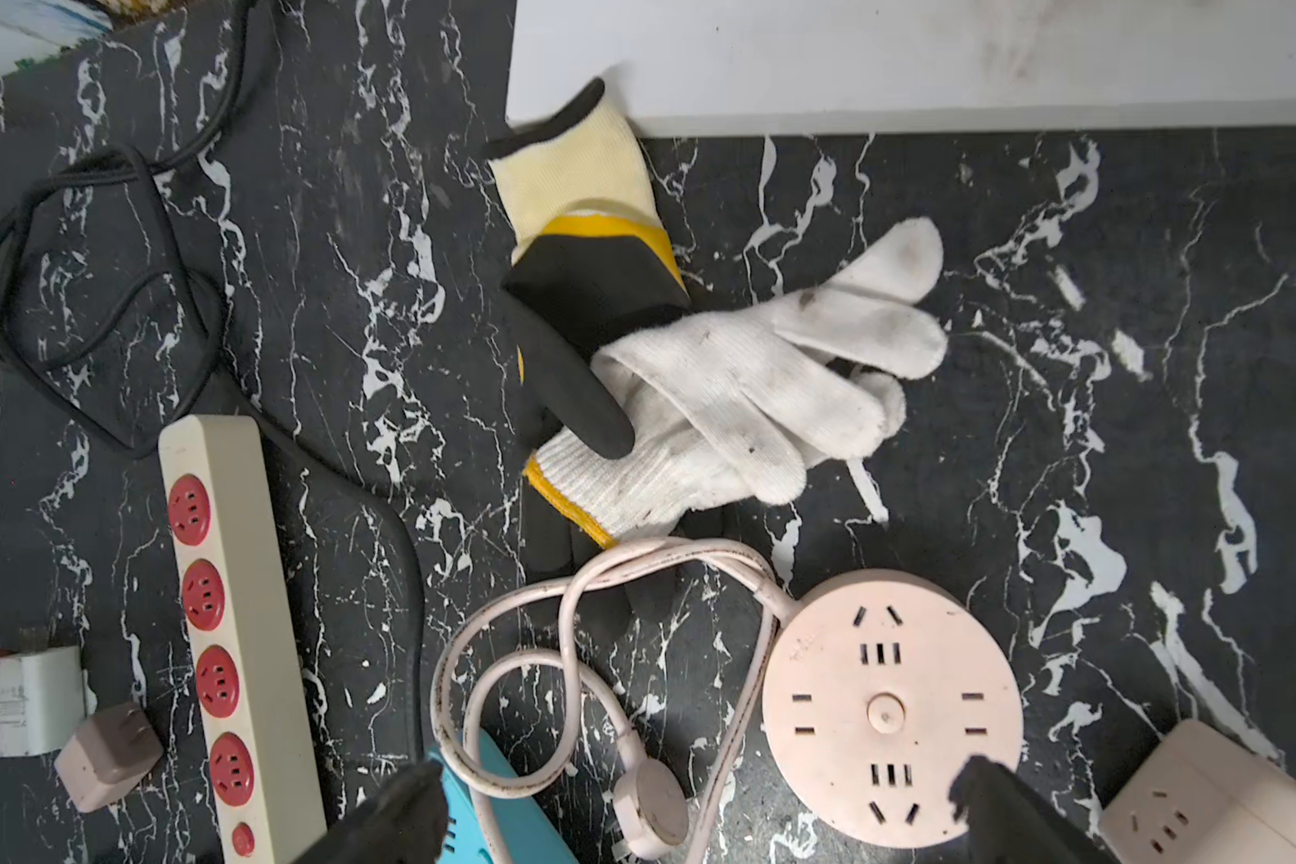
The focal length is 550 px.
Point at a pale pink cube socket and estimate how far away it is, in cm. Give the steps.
Position in the image: (107, 756)
Edge pixels: (86, 720), (128, 791)
Span in the image = √((128 - 86)² + (791 - 720)²) = 82 px
Physical span ≈ 4.7 cm
Depth = focal length × physical span / span in the image = 550 × 4.7 / 82 = 31.5 cm
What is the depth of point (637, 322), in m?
0.26
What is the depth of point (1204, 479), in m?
0.22
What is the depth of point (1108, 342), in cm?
23.4
